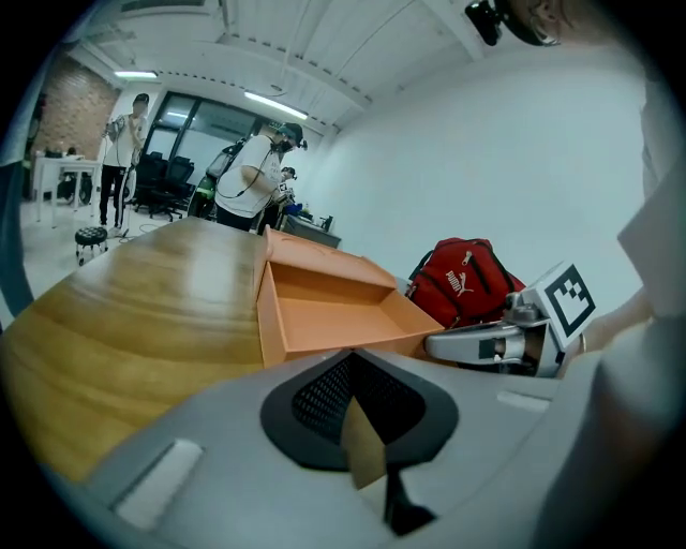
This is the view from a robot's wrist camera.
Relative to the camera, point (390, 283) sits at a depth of 0.306 metres.
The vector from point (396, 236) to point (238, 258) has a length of 0.949 metres.
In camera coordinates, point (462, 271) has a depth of 0.391 metres.
